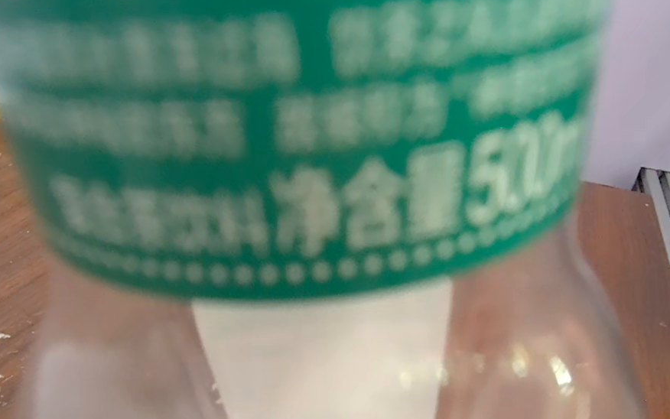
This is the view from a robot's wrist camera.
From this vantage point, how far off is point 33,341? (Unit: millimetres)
258

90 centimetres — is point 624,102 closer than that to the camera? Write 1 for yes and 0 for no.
1

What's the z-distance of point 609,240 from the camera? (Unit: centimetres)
40.5

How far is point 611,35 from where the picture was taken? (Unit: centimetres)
49.7

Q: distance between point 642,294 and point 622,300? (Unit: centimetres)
2.0

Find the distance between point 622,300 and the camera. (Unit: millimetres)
336

